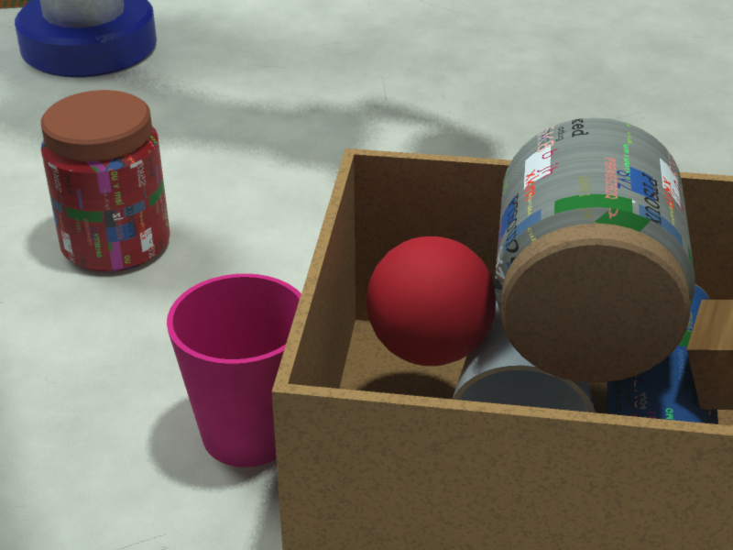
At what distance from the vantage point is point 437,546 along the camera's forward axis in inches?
20.94

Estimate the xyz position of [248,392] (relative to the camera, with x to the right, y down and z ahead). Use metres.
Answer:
(-0.058, 0.058, 0.576)

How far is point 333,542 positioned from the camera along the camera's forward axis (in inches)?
21.27

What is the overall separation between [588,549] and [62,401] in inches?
12.14

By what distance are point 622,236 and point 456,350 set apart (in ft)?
0.390

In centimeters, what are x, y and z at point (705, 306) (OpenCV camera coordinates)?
(16.2, 1.5, 55.8)

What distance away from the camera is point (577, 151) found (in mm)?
545

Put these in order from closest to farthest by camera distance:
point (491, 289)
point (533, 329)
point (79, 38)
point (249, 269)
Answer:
point (533, 329)
point (491, 289)
point (249, 269)
point (79, 38)

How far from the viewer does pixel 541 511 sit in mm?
508

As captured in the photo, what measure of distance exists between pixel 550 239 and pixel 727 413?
0.206 metres

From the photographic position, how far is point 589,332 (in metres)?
0.524

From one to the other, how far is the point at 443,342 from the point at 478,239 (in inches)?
4.22

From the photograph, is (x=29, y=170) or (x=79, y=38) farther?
(x=79, y=38)

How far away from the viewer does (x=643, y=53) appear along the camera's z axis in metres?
1.007

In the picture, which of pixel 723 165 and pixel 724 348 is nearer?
pixel 724 348

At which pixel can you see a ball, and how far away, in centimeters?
(431, 301), 56.8 centimeters

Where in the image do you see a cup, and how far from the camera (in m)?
(233, 385), 0.571 m

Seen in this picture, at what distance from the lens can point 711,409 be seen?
21.78 inches

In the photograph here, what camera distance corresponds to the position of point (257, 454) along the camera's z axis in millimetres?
611
